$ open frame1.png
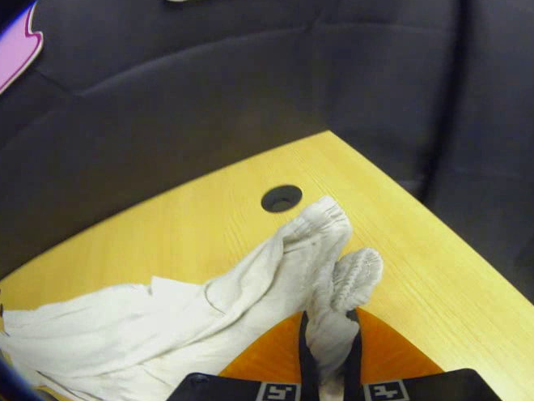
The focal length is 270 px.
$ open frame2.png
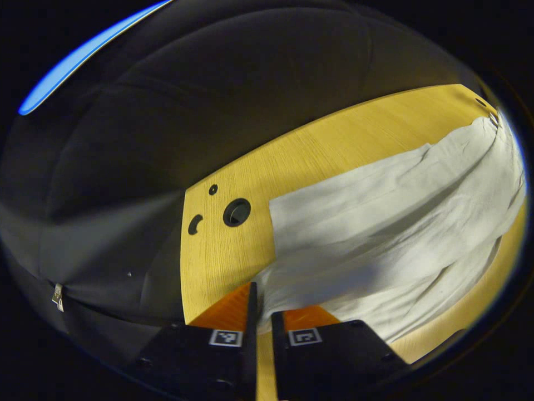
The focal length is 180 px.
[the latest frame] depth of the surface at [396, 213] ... 17.1 centimeters
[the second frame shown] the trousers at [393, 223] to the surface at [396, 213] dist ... 1.5 centimeters
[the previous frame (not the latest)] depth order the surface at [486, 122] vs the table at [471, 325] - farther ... the surface at [486, 122]
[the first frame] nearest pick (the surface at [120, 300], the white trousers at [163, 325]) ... the white trousers at [163, 325]
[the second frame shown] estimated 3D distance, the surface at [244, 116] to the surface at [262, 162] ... 11.6 centimeters
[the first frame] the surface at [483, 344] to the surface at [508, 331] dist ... 2.4 centimeters
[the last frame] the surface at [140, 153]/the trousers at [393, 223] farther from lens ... the surface at [140, 153]
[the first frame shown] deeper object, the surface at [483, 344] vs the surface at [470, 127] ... the surface at [470, 127]
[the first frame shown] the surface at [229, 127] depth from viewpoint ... 35.4 centimeters
